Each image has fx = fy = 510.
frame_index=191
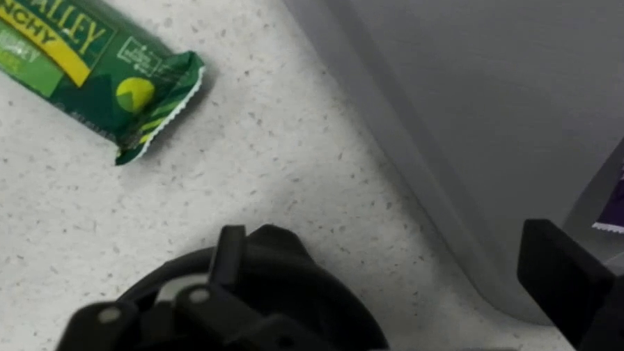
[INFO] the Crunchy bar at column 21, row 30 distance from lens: 17.1 centimetres
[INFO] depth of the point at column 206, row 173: 22.1 centimetres
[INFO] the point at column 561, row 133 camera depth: 22.2 centimetres
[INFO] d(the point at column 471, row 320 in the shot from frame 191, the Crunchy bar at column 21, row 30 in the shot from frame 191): 23.8 centimetres
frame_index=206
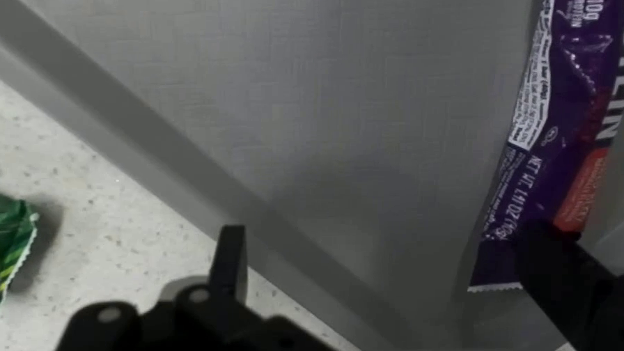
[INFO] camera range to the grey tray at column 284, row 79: 18.7 centimetres
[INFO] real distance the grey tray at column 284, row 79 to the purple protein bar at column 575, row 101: 9.8 centimetres
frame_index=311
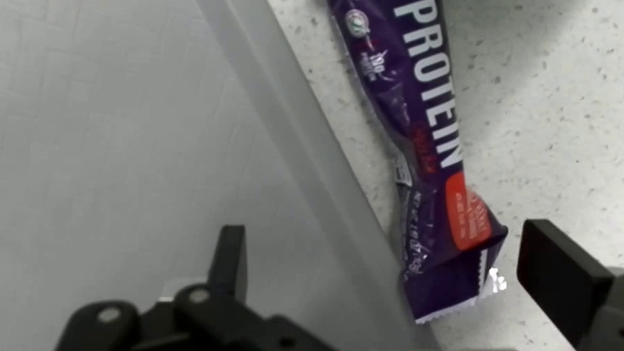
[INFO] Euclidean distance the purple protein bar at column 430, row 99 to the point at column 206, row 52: 7.9 centimetres
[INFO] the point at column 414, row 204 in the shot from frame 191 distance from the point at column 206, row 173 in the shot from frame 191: 9.5 centimetres
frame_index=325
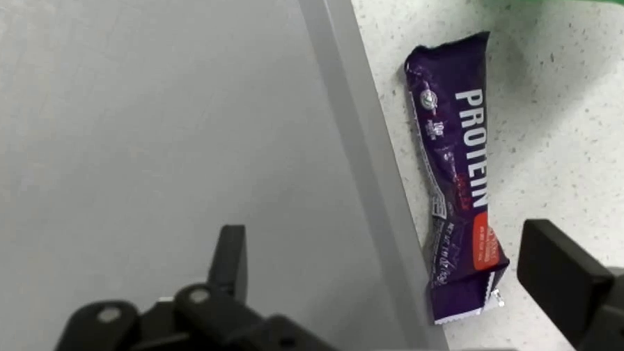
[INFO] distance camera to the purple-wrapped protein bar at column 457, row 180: 25.3 centimetres
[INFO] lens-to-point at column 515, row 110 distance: 28.5 centimetres
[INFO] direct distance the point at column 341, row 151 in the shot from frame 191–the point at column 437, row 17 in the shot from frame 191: 6.5 centimetres
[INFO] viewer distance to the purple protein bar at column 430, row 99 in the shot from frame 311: 17.4 centimetres
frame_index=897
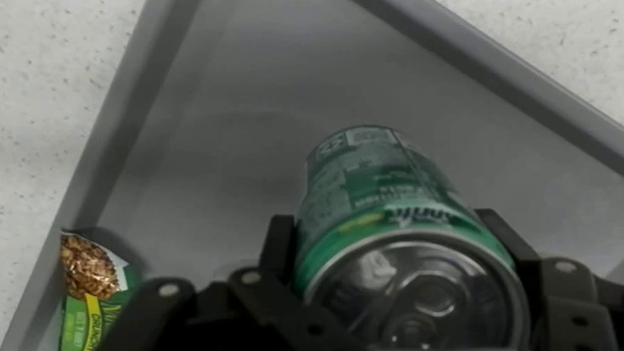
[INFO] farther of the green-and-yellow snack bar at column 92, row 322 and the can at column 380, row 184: The green-and-yellow snack bar
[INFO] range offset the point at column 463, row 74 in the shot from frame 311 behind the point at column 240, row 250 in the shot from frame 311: 6.8 centimetres
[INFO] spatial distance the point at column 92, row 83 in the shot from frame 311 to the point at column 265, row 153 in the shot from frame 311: 6.6 centimetres
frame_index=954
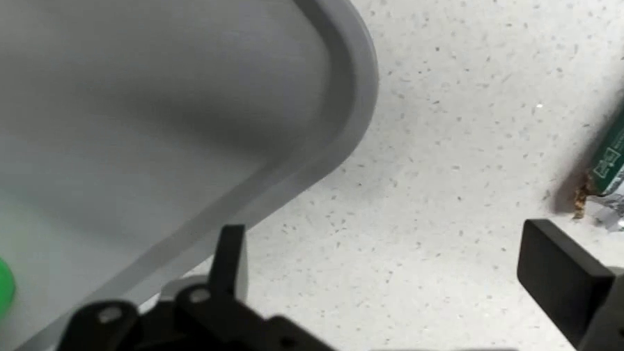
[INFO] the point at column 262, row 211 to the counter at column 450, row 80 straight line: 11.7 centimetres
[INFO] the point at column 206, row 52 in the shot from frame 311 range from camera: 17.7 centimetres
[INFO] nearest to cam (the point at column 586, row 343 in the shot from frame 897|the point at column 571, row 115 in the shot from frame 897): The point at column 586, row 343 in the shot from frame 897
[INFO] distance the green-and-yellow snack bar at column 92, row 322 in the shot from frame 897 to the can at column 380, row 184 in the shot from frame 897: 24.5 centimetres
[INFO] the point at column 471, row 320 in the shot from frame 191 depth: 26.4 centimetres
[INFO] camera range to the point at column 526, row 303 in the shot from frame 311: 25.5 centimetres
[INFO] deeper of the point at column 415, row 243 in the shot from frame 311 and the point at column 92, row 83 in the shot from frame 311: The point at column 415, row 243 in the shot from frame 311
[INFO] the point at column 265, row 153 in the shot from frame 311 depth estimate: 19.4 centimetres
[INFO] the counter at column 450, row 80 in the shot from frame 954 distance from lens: 25.6 centimetres
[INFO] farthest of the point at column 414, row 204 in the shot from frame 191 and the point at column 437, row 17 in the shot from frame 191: The point at column 414, row 204 in the shot from frame 191
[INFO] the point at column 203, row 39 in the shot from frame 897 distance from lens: 25.7 centimetres
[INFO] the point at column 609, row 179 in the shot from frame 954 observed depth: 25.5 centimetres
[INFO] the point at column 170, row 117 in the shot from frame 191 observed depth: 19.5 centimetres
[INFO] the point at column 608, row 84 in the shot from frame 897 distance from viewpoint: 25.3 centimetres
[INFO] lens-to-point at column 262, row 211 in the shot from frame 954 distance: 27.0 centimetres
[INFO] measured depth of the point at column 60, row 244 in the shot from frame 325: 23.9 centimetres
